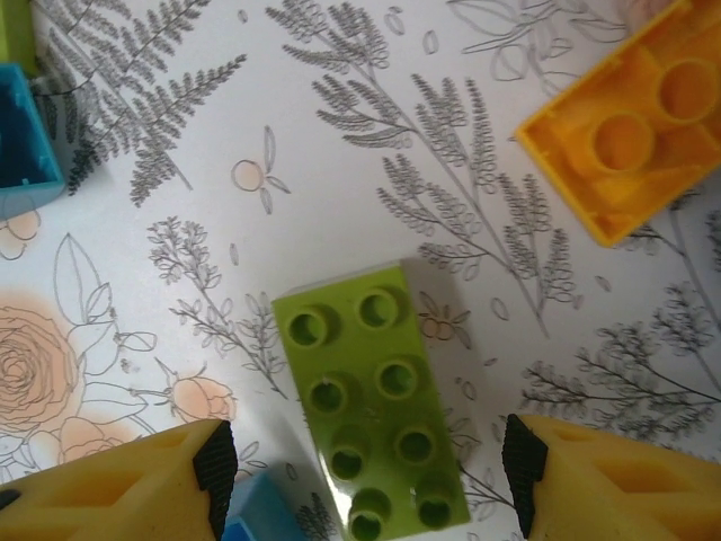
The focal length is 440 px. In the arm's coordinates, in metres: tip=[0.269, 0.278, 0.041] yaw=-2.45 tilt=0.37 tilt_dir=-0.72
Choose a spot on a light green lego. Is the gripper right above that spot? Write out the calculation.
Light green lego: pixel (372, 411)
Going straight down, the gripper lands at: (370, 424)
Offset right in the picture: about 0.001 m
Offset up in the picture: about 0.003 m
Picture right, in the arm's axes = (cos(yaw), sin(yaw)) = (cos(-2.45), sin(-2.45)) = (-0.770, -0.638)
Picture up, in the arm's axes = (-sin(yaw), cos(yaw)) = (0.638, -0.770)
Move = offset right * picture right + offset up * picture up = 0.001 * (-0.770, -0.638) + 0.003 * (0.638, -0.770) = (0.001, -0.003) m
Goal = tip + move = (0.269, 0.278) + (0.001, -0.003) = (0.270, 0.275) m
Length of the move = sqrt(0.001^2 + (-0.003)^2) = 0.003 m
Lined up (within 0.02 m)? 0.003 < 0.02, so yes
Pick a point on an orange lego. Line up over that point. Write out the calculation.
Orange lego: pixel (631, 135)
Going straight down, the gripper lands at: (370, 424)
Offset right in the picture: about 0.056 m
Offset up in the picture: about 0.063 m
Picture right, in the arm's axes = (cos(yaw), sin(yaw)) = (cos(-2.45), sin(-2.45)) = (-0.770, -0.638)
Picture up, in the arm's axes = (-sin(yaw), cos(yaw)) = (0.638, -0.770)
Move = offset right * picture right + offset up * picture up = 0.056 * (-0.770, -0.638) + 0.063 * (0.638, -0.770) = (-0.003, -0.084) m
Goal = tip + move = (0.269, 0.278) + (-0.003, -0.084) = (0.266, 0.194) m
Length of the move = sqrt((-0.003)^2 + (-0.084)^2) = 0.084 m
Lined up already (within 0.02 m)? 0.084 >= 0.02, so no
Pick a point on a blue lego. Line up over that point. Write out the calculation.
Blue lego: pixel (23, 141)
Going straight down, the gripper lands at: (370, 424)
Offset right in the picture: about -0.086 m
Offset up in the picture: about 0.069 m
Picture right, in the arm's axes = (cos(yaw), sin(yaw)) = (cos(-2.45), sin(-2.45)) = (-0.770, -0.638)
Picture up, in the arm's axes = (-sin(yaw), cos(yaw)) = (0.638, -0.770)
Move = offset right * picture right + offset up * picture up = -0.086 * (-0.770, -0.638) + 0.069 * (0.638, -0.770) = (0.110, 0.002) m
Goal = tip + move = (0.269, 0.278) + (0.110, 0.002) = (0.379, 0.280) m
Length of the move = sqrt(0.110^2 + 0.002^2) = 0.110 m
Lined up already (within 0.02 m)? 0.110 >= 0.02, so no
